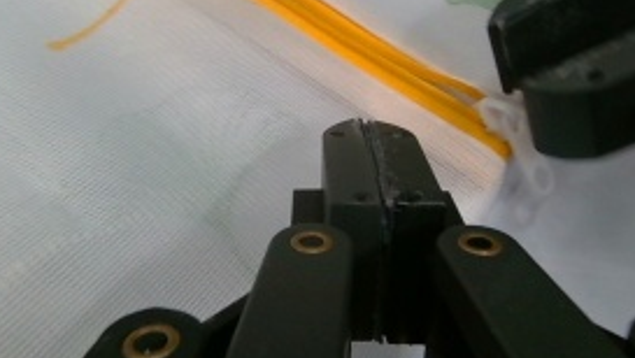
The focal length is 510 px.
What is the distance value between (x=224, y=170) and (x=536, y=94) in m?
0.064

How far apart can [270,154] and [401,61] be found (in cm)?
4.6

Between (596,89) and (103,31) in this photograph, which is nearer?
(596,89)

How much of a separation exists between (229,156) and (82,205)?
0.031 m

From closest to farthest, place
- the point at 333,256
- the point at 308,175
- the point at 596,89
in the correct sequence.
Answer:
the point at 333,256, the point at 596,89, the point at 308,175

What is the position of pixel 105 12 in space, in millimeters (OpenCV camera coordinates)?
(-50, -39, 117)

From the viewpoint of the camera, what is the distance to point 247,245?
0.102 meters

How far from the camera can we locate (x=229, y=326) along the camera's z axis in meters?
0.064

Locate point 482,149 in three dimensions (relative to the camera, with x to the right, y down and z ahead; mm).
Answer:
(41, -7, 125)

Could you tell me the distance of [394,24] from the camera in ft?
0.459

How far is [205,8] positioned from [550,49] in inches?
3.25

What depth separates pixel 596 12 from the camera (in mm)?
107

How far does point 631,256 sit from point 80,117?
0.433 feet

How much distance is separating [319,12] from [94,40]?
57 millimetres

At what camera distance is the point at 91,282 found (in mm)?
92

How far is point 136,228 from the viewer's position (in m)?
0.098

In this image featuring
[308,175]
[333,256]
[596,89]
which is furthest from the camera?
[308,175]

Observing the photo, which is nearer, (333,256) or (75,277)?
(333,256)

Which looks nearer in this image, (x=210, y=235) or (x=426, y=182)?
(x=426, y=182)

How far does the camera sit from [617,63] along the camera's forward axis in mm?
89

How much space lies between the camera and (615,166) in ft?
0.448

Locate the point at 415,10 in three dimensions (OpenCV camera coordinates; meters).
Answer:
(0.028, -0.049, 0.144)

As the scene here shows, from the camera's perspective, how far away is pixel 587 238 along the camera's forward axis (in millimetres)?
124
